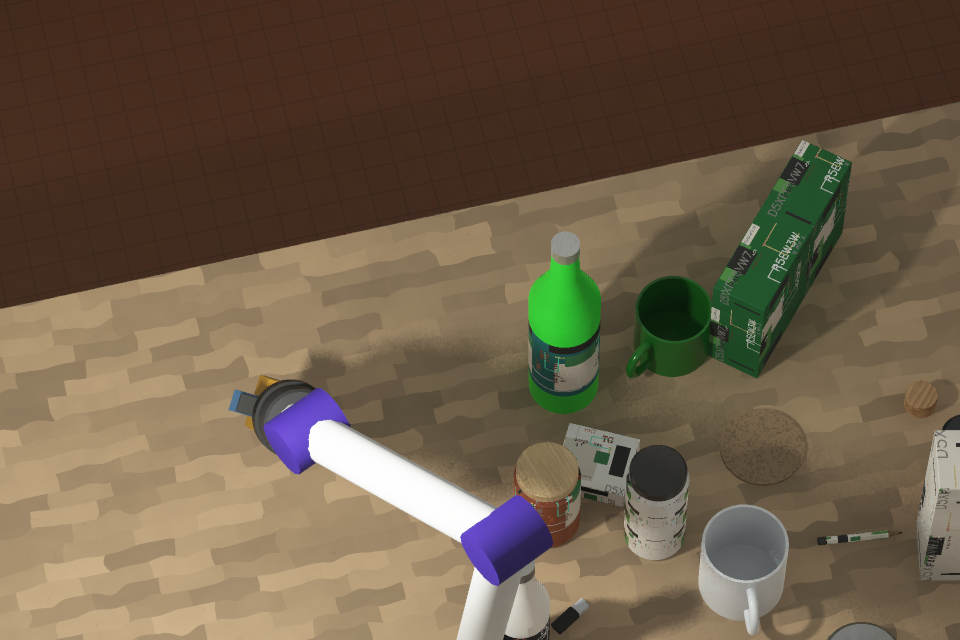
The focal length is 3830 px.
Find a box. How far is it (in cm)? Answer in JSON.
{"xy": [778, 258], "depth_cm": 406.2}
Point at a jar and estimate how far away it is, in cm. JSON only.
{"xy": [551, 487], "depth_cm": 396.8}
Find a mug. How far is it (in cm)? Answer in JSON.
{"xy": [670, 328], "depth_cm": 419.2}
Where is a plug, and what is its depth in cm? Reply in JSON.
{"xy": [569, 616], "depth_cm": 401.7}
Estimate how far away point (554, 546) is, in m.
4.063
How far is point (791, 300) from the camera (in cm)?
414.8
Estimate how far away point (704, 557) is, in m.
3.961
